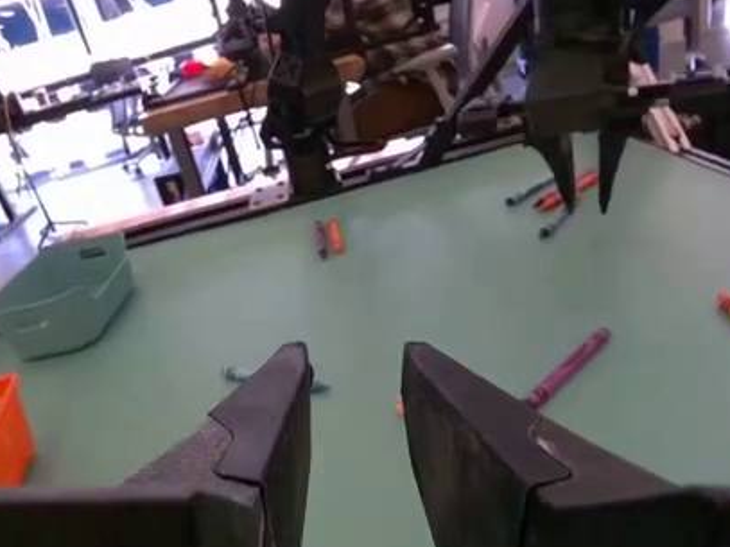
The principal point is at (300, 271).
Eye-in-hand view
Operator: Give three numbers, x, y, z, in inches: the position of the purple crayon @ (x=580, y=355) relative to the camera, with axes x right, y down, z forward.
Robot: (6.8, 2.1, 14.2)
